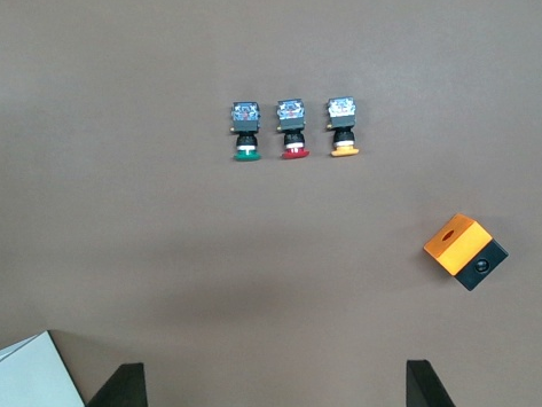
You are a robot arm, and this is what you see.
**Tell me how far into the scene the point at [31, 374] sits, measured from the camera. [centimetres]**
Close to 63.6 cm.

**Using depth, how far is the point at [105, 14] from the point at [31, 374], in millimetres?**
The distance is about 513 mm.

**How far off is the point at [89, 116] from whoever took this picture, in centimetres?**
66.1 cm.

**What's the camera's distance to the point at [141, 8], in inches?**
Somewhere near 25.0 in.

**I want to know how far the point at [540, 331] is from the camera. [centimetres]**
The point at [540, 331] sits about 63.9 cm away.

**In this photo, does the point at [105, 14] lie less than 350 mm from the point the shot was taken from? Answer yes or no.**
No

